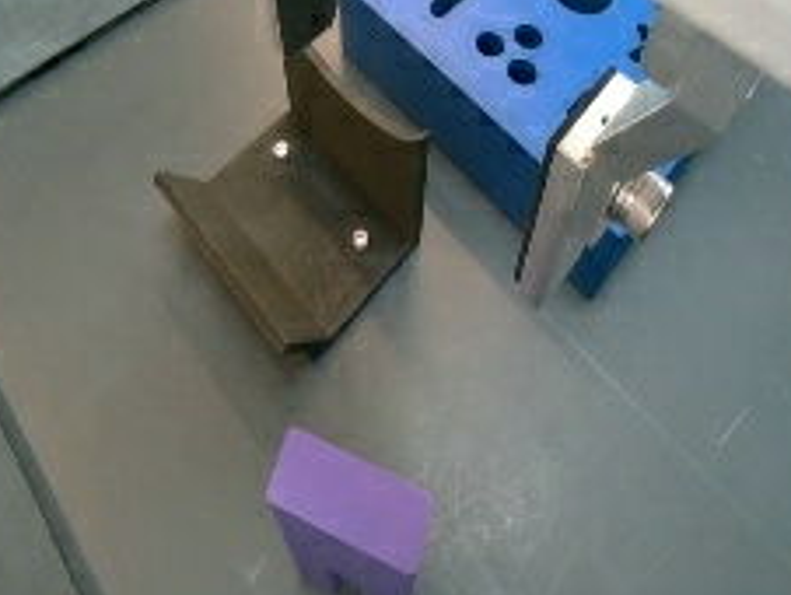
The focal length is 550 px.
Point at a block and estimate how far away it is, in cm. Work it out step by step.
Position in the image: (344, 519)
Edge pixels: (268, 490), (419, 563)
Apparent size = sqrt((419 - 268)^2 + (563 - 490)^2) = 168 px
True size ≈ 5.2 cm
Depth = focal length * true size / apparent size = 550 * 5.2 / 168 = 17.0 cm
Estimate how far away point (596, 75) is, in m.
0.338
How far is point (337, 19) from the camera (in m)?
0.433
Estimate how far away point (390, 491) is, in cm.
18.0
